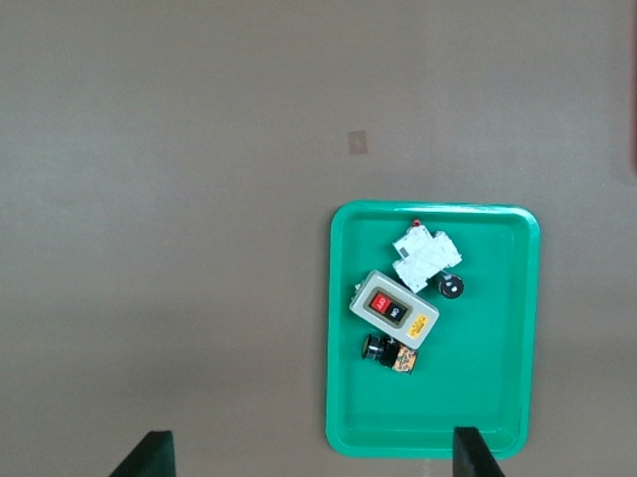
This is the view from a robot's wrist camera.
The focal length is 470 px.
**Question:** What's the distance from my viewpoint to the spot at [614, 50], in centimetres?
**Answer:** 59.1

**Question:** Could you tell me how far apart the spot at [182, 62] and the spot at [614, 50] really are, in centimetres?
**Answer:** 55.2

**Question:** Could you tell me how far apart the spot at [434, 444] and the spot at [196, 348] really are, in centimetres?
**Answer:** 33.7

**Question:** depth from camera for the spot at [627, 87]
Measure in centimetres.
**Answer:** 59.2

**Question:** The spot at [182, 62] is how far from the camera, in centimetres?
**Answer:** 61.3

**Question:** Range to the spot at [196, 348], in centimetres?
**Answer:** 62.8

